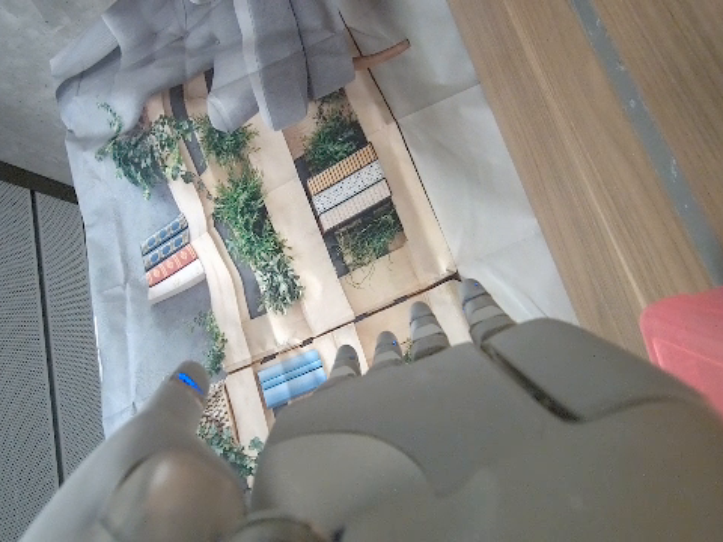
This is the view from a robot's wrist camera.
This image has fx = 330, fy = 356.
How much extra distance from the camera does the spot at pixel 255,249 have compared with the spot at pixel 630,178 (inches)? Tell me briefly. Approximately 13.3 inches.
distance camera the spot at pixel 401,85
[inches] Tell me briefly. About 23.9 inches.
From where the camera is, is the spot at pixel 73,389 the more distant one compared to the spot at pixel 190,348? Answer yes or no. Yes
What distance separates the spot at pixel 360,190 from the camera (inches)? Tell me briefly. The camera is 23.0 inches from the spot at pixel 360,190.
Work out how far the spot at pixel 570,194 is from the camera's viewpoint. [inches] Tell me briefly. Close to 15.6 inches.
